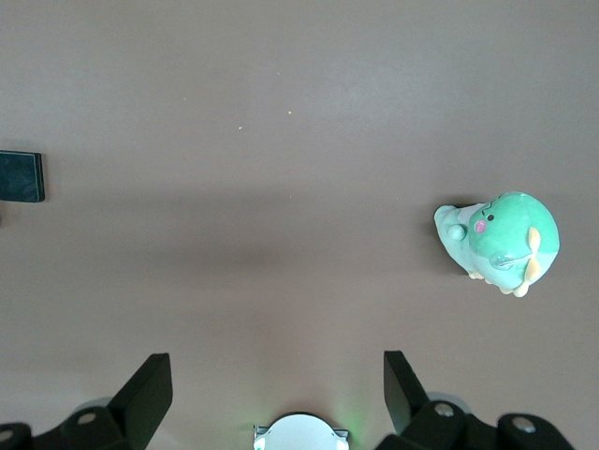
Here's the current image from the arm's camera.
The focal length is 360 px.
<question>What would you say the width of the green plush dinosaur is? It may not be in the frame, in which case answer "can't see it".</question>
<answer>about 15.7 centimetres</answer>
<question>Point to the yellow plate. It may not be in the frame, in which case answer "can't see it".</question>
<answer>can't see it</answer>
